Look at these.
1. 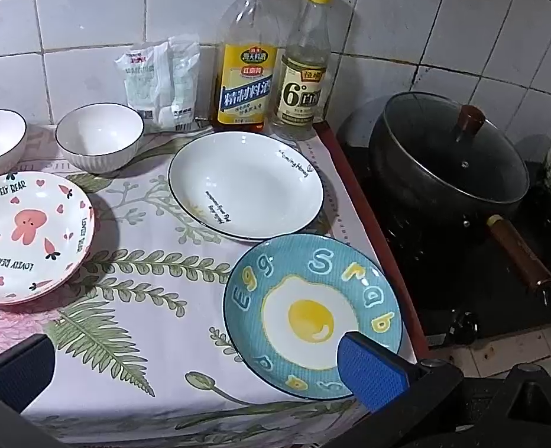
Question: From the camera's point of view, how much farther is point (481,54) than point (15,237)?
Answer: 0.248 m.

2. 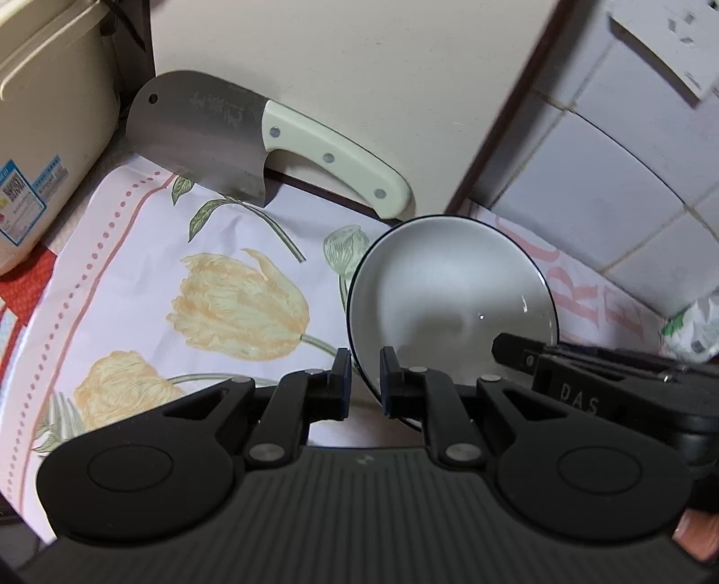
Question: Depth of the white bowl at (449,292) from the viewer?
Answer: 0.191 m.

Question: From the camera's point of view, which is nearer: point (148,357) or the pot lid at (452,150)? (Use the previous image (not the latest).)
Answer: Point (148,357).

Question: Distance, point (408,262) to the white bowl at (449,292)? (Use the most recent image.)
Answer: 0.031 m.

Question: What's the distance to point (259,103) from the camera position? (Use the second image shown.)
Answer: 0.190 m.

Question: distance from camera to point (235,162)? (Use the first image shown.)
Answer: 0.612 m.

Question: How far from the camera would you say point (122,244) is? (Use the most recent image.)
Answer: 0.208 m.

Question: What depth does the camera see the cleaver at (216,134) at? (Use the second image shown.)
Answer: 0.208 m.

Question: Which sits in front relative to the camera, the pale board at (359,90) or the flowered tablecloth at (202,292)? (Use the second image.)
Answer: The pale board.

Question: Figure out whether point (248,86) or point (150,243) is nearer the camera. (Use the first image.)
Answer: Point (150,243).

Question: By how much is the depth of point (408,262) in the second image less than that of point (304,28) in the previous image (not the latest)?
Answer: 0.390 m.

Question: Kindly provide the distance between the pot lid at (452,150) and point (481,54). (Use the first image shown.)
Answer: 0.266 m.

